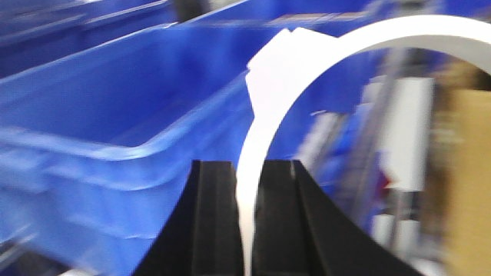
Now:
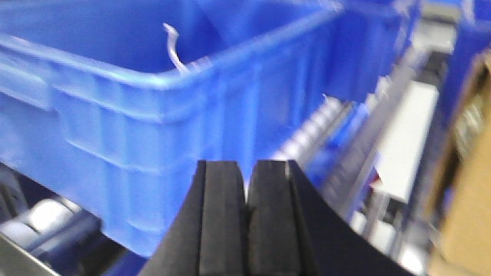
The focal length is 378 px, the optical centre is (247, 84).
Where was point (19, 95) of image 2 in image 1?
[10, 184]
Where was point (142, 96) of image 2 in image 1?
[128, 166]
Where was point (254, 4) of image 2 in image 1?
[230, 33]
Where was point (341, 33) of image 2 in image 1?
hidden
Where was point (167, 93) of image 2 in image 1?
[151, 158]
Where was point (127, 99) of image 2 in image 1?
[113, 172]
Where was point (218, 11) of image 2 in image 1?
[197, 47]
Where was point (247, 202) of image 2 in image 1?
on the gripper
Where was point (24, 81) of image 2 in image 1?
[13, 171]
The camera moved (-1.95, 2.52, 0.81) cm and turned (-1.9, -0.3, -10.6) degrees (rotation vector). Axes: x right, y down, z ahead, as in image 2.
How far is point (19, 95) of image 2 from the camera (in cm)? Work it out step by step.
Match in image 1: (10, 184)
Lens distortion: small
Without the rotation = (10, 184) rotated by (1.9, 0.3, 10.6) degrees = (1, 126)
Shift in y = 126 - 95 = 31 px
Pixels from centre = 126 - 84 = 42 px
Depth = (focal length * move down - pixels from centre * move ahead) / shift = (378 * 2.52 - 42 * 0.81) / 31 = (952.56 - 34.02) / 31 = 918.54 / 31 = 29.6 cm
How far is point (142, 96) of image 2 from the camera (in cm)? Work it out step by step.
Match in image 1: (128, 166)
Lens distortion: small
Without the rotation = (128, 166) rotated by (1.9, 0.3, 10.6) degrees = (119, 130)
Shift in y = 130 - 96 = 34 px
Pixels from centre = 130 - 84 = 46 px
Depth = (focal length * move down - pixels from centre * move ahead) / shift = (378 * 2.52 - 46 * 0.81) / 34 = (952.56 - 37.26) / 34 = 915.3 / 34 = 26.9 cm
